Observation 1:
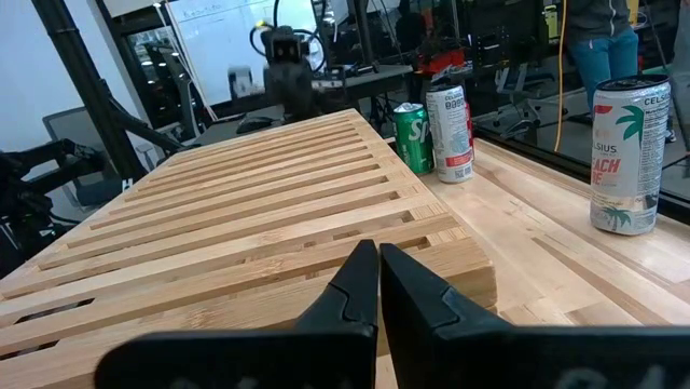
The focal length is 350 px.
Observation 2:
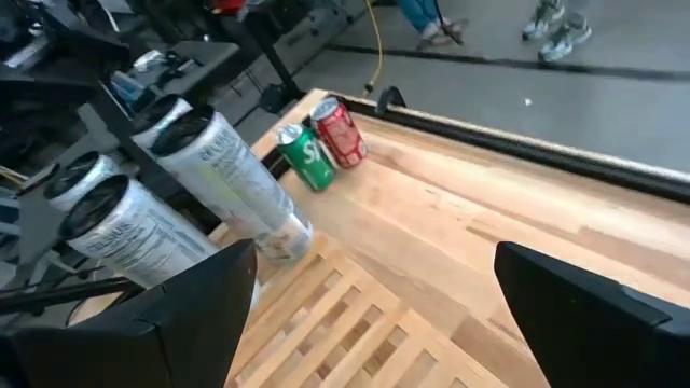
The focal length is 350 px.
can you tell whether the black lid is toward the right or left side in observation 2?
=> left
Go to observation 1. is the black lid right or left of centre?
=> right
